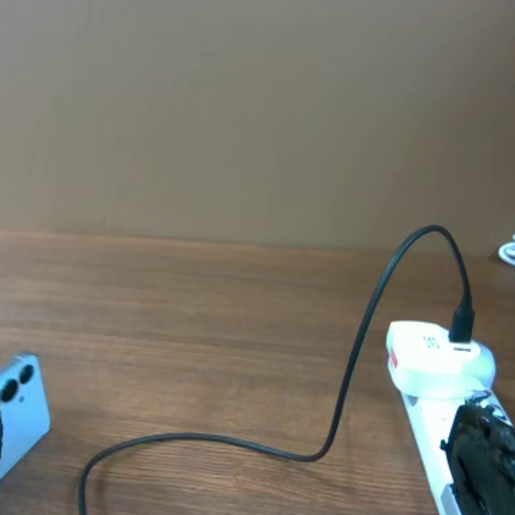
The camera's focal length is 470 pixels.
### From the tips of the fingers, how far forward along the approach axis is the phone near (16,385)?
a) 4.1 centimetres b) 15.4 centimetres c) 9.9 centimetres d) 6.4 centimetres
b) 15.4 centimetres

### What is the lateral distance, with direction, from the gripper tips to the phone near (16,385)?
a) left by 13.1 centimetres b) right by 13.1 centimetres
a) left by 13.1 centimetres

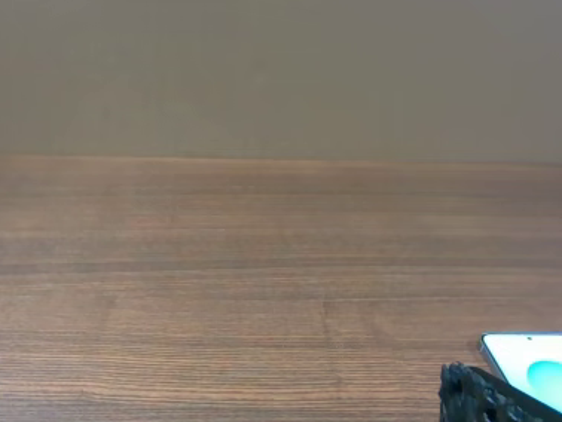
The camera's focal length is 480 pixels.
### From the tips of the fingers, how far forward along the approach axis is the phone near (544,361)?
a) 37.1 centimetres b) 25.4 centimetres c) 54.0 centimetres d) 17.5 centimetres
d) 17.5 centimetres

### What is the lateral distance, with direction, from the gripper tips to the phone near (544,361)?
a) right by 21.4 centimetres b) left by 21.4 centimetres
a) right by 21.4 centimetres

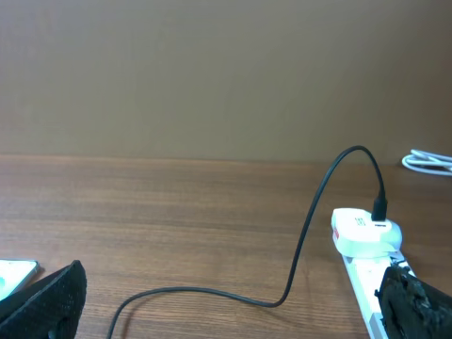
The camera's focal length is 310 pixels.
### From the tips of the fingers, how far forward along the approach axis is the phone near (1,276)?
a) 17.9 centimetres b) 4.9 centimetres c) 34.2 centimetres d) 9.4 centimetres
a) 17.9 centimetres

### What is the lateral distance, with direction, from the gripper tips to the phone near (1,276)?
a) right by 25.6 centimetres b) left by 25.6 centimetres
b) left by 25.6 centimetres

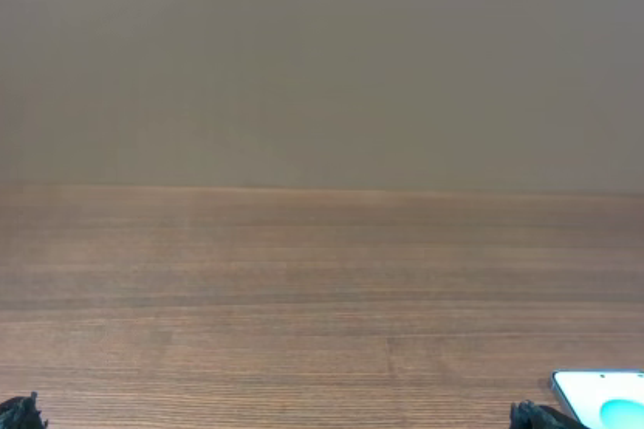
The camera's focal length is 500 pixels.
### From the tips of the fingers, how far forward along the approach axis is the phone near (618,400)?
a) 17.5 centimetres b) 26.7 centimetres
a) 17.5 centimetres

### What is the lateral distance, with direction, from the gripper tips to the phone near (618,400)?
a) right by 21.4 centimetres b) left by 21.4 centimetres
a) right by 21.4 centimetres

